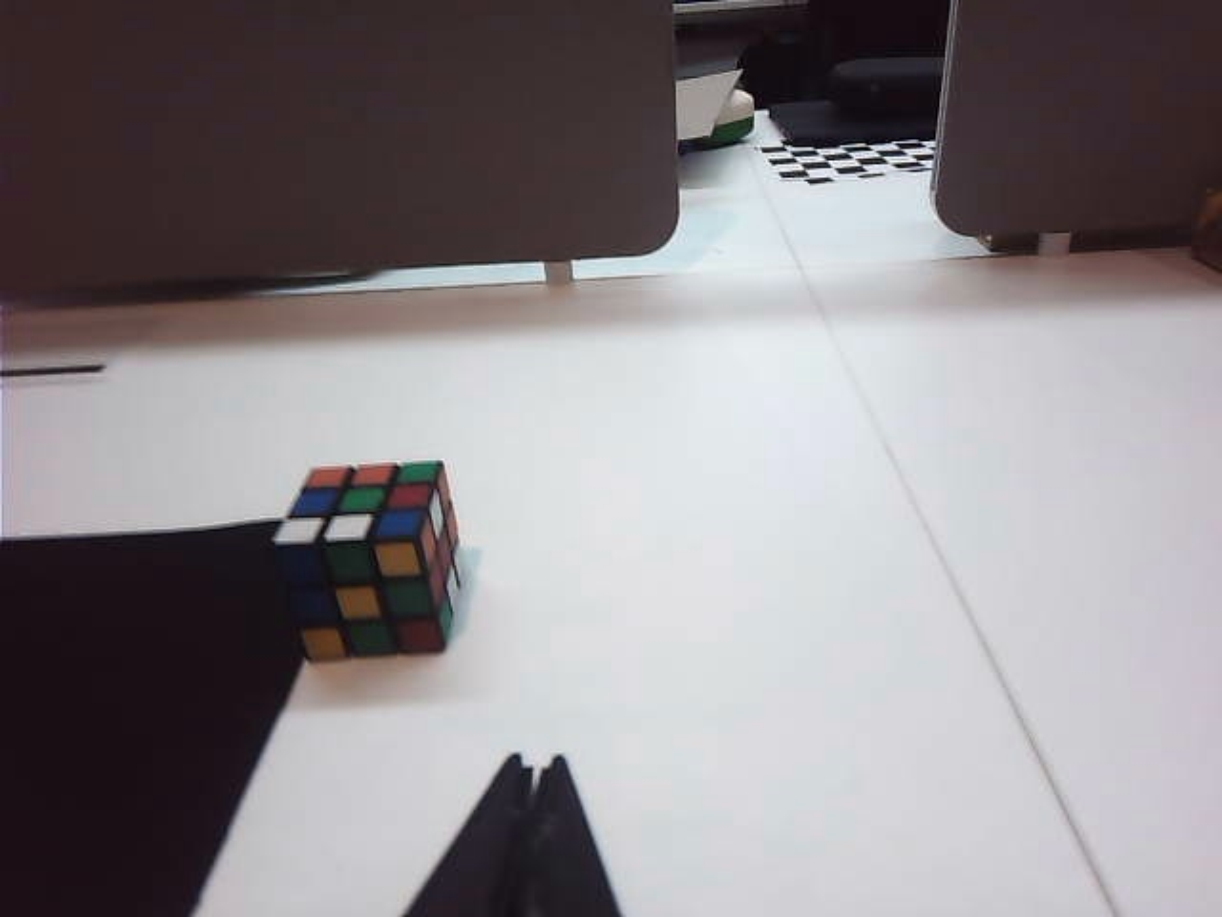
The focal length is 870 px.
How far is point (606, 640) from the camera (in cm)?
35.2
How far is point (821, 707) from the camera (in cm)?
31.5
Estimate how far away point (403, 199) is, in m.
0.68
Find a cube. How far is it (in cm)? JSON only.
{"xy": [367, 535], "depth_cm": 32.5}
